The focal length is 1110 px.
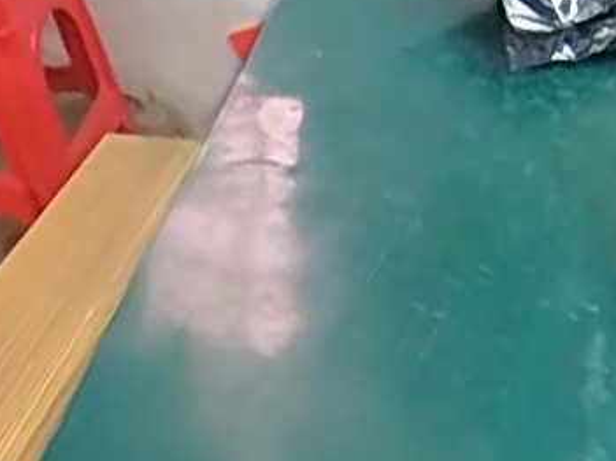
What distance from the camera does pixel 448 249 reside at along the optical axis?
44.3 cm

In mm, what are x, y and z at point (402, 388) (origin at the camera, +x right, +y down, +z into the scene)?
(34, 55, 385)

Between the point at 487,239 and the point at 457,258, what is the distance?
0.019 meters

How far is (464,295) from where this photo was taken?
418mm

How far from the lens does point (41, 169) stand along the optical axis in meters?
1.524

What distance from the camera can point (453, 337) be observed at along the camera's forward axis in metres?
0.401

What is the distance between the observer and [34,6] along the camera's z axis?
5.514 feet

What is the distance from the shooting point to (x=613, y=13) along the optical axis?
1.805ft

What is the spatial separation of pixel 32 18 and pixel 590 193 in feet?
4.474

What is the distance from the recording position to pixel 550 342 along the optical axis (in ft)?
1.296

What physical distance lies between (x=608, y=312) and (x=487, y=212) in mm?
78

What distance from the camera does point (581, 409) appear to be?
369 mm

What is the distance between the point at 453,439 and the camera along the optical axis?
36.2 centimetres

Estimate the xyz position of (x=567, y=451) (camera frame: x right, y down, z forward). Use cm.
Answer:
(8.5, 7.3, 35.5)

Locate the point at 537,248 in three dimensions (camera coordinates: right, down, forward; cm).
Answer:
(9.2, 0.7, 43.7)
